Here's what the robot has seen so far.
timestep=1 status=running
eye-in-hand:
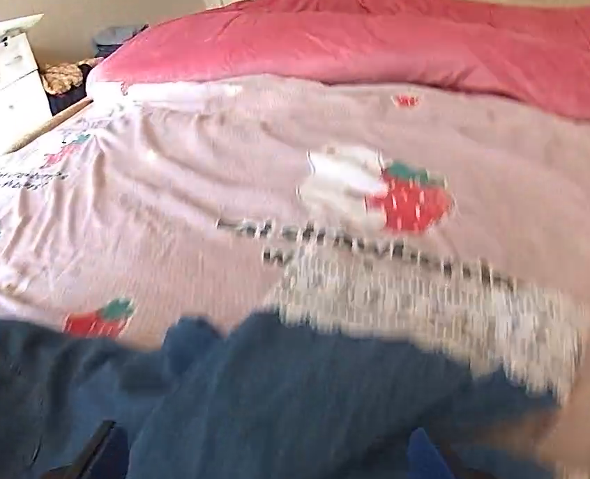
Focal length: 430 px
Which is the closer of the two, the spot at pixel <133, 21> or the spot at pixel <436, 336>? the spot at pixel <436, 336>
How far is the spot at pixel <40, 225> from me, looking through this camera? 45.2 centimetres
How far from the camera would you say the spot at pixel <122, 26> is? 233.1 centimetres
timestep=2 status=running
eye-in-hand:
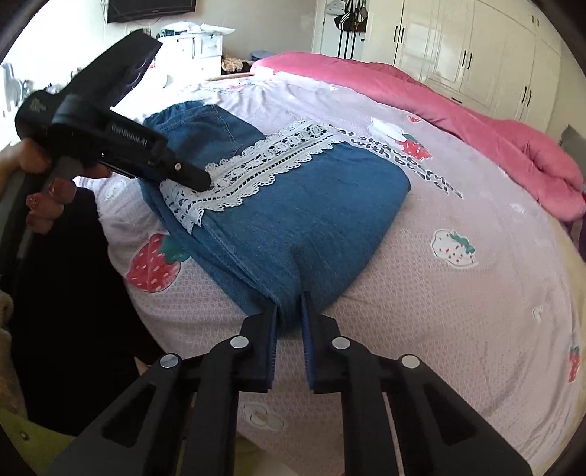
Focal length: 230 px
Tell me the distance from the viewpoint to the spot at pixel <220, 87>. 62.5 centimetres
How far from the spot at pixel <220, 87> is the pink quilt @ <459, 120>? 78.3 centimetres
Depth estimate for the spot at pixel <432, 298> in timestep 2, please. 14.5 centimetres
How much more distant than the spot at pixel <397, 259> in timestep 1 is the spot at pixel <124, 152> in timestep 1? 27.3 centimetres
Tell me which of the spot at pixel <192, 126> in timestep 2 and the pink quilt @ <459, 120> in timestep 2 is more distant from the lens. the pink quilt @ <459, 120> in timestep 2
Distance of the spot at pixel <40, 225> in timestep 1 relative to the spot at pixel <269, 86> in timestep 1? 41.1 centimetres
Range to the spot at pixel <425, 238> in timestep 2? 19.1 centimetres
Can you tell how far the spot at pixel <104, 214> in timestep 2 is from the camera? 20.2 centimetres
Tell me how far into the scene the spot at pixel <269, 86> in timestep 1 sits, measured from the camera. 67.1 centimetres
